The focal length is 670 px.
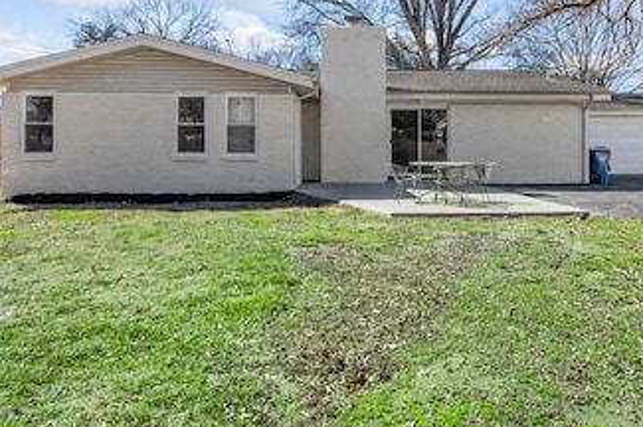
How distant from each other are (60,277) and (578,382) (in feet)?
15.6

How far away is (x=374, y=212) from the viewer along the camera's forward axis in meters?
11.1

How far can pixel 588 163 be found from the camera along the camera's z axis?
1834 cm

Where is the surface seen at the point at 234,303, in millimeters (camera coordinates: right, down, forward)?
(-677, 702, 5468)

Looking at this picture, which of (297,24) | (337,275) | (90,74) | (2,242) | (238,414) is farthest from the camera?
(297,24)

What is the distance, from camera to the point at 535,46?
31262 mm

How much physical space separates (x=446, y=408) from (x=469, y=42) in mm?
29854

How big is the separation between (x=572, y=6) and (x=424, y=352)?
5.38 m

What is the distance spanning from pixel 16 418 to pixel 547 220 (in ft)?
27.2

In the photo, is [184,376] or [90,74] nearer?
[184,376]

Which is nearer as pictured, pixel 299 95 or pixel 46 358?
pixel 46 358

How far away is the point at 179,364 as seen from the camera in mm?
4386

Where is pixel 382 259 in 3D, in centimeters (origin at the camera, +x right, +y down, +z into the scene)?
(66, 48, 707)

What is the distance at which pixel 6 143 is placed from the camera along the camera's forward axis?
48.2 ft

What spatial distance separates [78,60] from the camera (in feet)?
46.9

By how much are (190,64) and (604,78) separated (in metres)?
27.3

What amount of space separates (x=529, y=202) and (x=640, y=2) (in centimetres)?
489

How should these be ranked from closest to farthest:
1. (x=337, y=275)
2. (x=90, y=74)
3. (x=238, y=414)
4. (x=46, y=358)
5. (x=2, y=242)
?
(x=238, y=414), (x=46, y=358), (x=337, y=275), (x=2, y=242), (x=90, y=74)

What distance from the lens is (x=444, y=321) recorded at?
510 cm

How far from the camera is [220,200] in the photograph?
14.2m

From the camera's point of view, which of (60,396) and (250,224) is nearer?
(60,396)

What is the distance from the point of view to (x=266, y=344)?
466 cm

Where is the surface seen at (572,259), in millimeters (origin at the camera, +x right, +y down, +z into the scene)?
(2672, 491, 6938)
